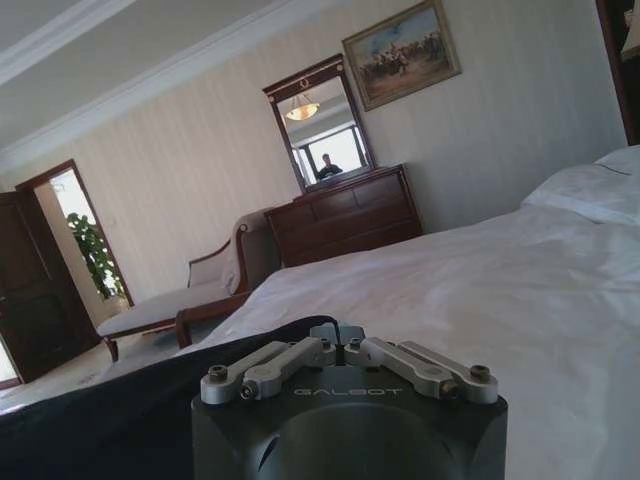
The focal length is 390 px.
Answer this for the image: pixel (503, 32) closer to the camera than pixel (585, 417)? no
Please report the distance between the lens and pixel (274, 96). 3.36 m
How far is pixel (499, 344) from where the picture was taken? 0.56 m
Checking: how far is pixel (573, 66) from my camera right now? 2.81 m
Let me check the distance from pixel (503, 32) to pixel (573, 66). 0.56 m
